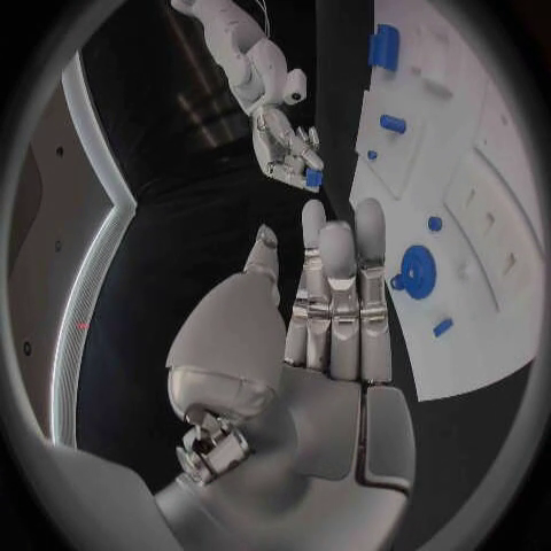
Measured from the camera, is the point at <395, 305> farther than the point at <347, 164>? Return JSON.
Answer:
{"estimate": false}
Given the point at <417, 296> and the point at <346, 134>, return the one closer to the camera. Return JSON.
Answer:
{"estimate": "point at <417, 296>"}
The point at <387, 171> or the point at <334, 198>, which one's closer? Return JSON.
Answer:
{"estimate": "point at <387, 171>"}
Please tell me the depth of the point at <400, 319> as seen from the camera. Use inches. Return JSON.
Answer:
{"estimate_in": 8.8}
